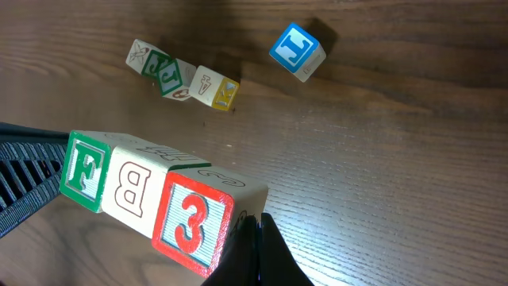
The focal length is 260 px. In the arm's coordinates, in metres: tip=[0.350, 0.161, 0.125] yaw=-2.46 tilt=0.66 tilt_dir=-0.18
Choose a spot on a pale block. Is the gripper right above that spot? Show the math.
Pale block: pixel (212, 195)
Going straight down, the gripper lands at: (323, 192)
Gap right in the picture ≈ -0.006 m
Gap up in the picture ≈ 0.016 m
Picture right, in the arm's axes = (cos(yaw), sin(yaw)) = (cos(-2.46), sin(-2.46)) = (-0.777, -0.630)
Picture up, in the arm's axes = (-sin(yaw), cos(yaw)) = (0.630, -0.777)
Move = gap right * picture right + gap up * picture up = -0.006 * (-0.777, -0.630) + 0.016 * (0.630, -0.777) = (0.015, -0.009) m
Target = tip + move = (0.350, 0.161) + (0.015, -0.009) = (0.365, 0.152) m
Length of the move = sqrt(0.015^2 + (-0.009)^2) = 0.017 m
Lined up (within 0.02 m)? 0.017 < 0.02, so yes
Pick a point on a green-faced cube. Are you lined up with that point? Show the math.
Green-faced cube: pixel (175, 75)
Going straight down, the gripper lands at: (323, 192)
Gap right in the picture ≈ -0.133 m
Gap up in the picture ≈ 0.106 m
Picture right, in the arm's axes = (cos(yaw), sin(yaw)) = (cos(-2.46), sin(-2.46)) = (-0.777, -0.630)
Picture up, in the arm's axes = (-sin(yaw), cos(yaw)) = (0.630, -0.777)
Move = gap right * picture right + gap up * picture up = -0.133 * (-0.777, -0.630) + 0.106 * (0.630, -0.777) = (0.170, 0.001) m
Target = tip + move = (0.350, 0.161) + (0.170, 0.001) = (0.520, 0.162) m
Length of the move = sqrt(0.170^2 + 0.001^2) = 0.170 m
Lined up (within 0.02 m)? 0.170 >= 0.02, so no
